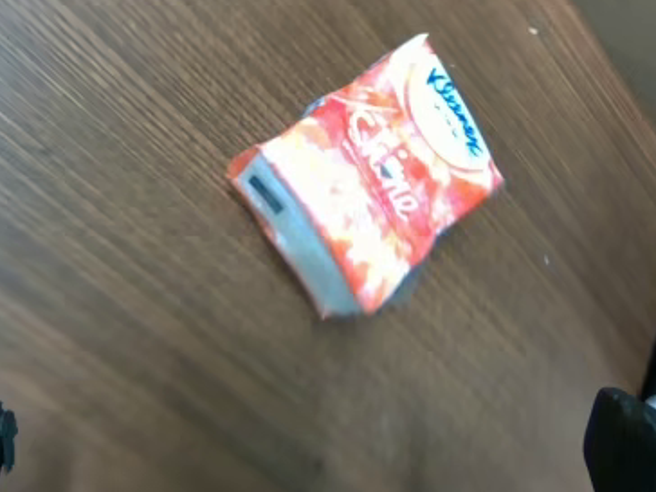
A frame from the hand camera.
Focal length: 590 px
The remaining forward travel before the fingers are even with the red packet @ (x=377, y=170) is 0.080 m.
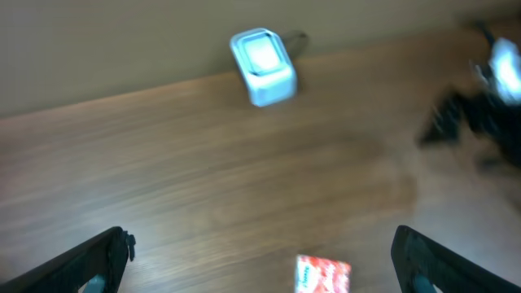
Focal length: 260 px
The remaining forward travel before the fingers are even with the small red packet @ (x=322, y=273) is 0.172 m.
